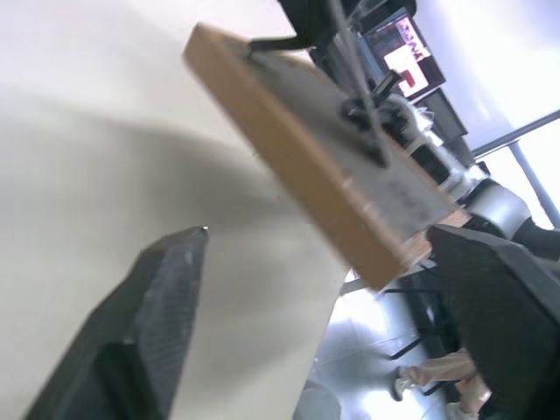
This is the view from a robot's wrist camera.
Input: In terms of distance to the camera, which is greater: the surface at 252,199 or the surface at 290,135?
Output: The surface at 252,199 is farther.
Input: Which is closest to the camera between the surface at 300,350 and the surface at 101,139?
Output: It looks like the surface at 101,139 is nearer.
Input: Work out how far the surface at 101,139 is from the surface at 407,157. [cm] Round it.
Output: It comes to 23 cm.
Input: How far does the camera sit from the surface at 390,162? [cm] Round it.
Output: It's about 25 cm away.
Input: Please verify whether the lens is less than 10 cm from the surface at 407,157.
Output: no
